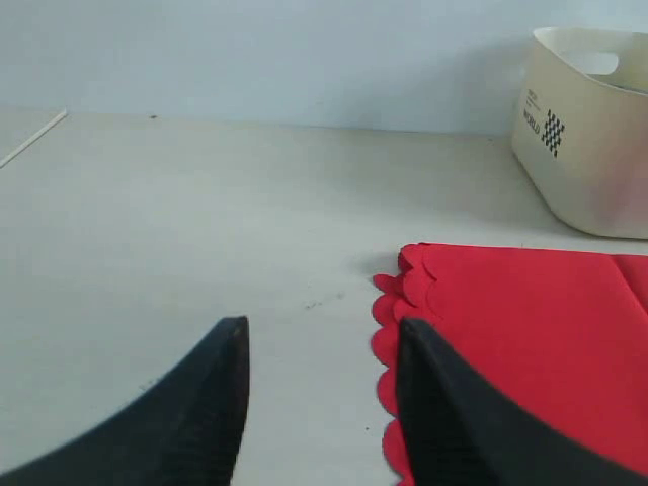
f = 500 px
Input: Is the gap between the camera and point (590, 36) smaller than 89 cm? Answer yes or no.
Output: yes
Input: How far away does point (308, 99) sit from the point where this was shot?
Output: 50.8 cm
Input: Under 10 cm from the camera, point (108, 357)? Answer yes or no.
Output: no
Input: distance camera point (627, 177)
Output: 32.7 cm
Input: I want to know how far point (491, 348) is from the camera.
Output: 26.3 cm
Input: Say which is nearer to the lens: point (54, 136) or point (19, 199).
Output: point (19, 199)
